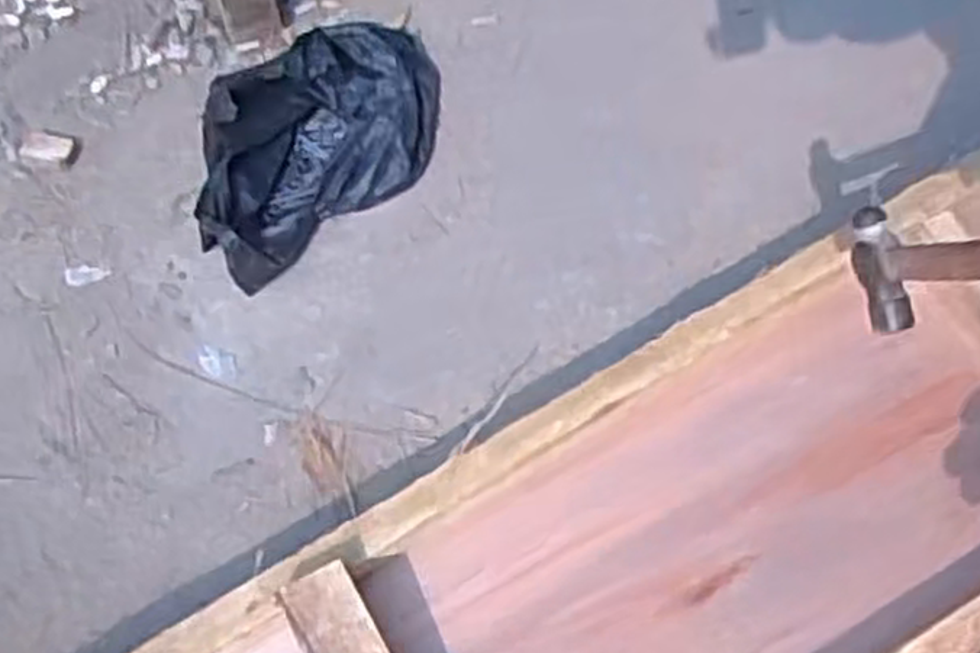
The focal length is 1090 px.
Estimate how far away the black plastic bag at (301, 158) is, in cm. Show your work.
Endpoints: (194, 217), (430, 57)
Actual size ~ 29.1 cm
Size in the image = sqrt((430 - 194)**2 + (217 - 57)**2) = 285 px
Distance from the camera = focal length * actual size / size in the image = 1090 * 29.1 / 285 = 111.3 cm
